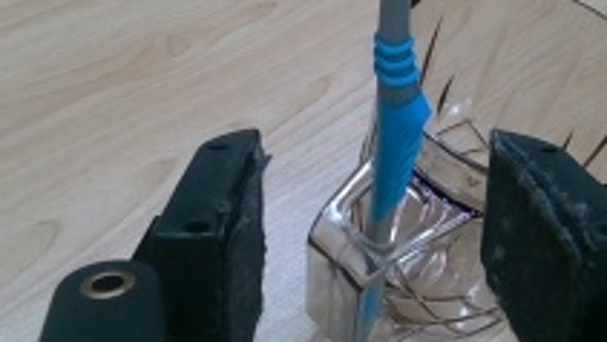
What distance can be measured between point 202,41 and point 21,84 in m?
0.08

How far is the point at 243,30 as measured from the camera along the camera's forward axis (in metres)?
0.31

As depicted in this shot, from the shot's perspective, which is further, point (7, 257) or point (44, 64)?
point (44, 64)

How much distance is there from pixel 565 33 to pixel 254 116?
13.6 centimetres

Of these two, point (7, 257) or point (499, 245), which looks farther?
point (7, 257)

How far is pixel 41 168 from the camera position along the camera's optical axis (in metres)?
0.25

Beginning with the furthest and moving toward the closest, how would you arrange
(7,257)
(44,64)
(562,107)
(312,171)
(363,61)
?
(363,61)
(44,64)
(312,171)
(7,257)
(562,107)

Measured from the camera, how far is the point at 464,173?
14.4cm

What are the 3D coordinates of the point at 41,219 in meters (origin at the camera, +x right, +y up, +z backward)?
(-0.098, -0.018, -0.236)

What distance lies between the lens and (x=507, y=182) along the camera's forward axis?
0.10m

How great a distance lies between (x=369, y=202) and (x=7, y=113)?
0.608 ft

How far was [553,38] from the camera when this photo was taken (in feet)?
0.63

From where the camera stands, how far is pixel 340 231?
15.0 centimetres

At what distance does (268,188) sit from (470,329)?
0.308 feet

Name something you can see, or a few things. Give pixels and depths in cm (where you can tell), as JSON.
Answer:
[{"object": "glass", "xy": [525, 99]}, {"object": "toothbrush", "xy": [398, 99], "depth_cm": 12.5}]

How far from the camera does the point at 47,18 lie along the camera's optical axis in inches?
11.77

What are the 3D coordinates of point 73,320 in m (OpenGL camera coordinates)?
(-0.024, -0.015, -0.065)

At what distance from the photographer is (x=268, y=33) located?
30.8 centimetres
